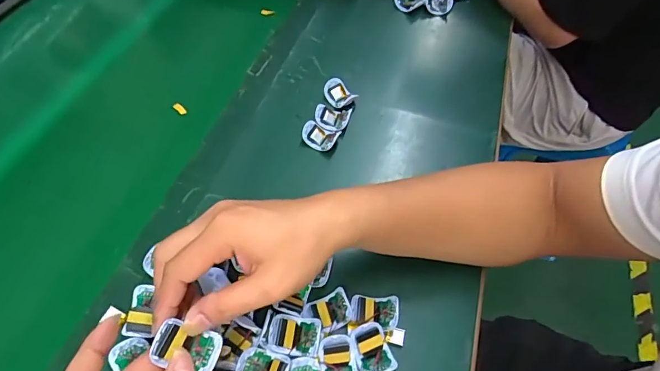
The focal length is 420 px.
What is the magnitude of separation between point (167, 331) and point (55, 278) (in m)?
0.242

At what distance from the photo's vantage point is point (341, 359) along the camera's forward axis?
1.188ft

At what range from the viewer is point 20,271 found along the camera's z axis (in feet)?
1.458

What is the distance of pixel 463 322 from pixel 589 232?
133 mm

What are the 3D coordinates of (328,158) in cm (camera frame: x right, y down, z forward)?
(-0.1, -3.2, 49.9)

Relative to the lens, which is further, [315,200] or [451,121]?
[451,121]

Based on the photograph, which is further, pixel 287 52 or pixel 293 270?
pixel 287 52

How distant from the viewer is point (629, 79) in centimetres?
72.0

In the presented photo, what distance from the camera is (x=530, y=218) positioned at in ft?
1.198

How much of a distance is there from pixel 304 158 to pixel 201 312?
24.3 cm

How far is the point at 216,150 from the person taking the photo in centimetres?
47.6

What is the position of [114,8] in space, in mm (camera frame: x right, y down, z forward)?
(-538, -444, 1063)

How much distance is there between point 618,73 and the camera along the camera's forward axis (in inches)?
27.94

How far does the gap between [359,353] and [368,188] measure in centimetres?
14.0

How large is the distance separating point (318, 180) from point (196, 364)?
0.247 m

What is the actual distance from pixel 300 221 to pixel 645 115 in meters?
0.792

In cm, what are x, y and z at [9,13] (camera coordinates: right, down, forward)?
(-49.1, -26.4, 65.5)

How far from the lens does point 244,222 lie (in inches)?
11.63

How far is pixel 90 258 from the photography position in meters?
0.468

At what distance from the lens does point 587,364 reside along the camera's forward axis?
0.471 meters

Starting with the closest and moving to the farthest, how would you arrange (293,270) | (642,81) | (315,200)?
(293,270), (315,200), (642,81)

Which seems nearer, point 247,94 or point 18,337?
point 18,337

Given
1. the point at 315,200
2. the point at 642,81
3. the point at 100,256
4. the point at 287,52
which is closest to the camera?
the point at 315,200
